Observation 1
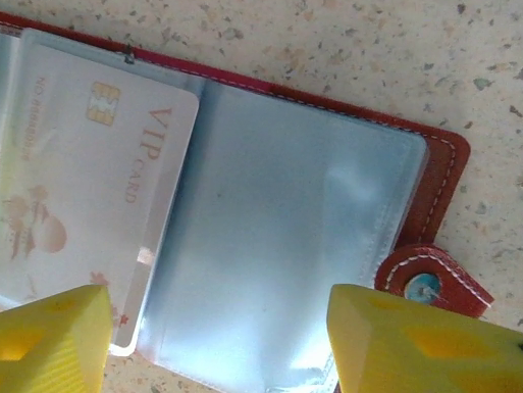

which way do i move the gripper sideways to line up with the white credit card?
Left

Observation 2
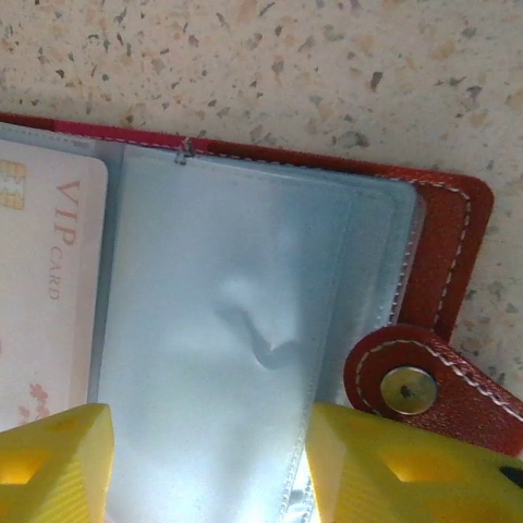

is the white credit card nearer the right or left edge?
Left

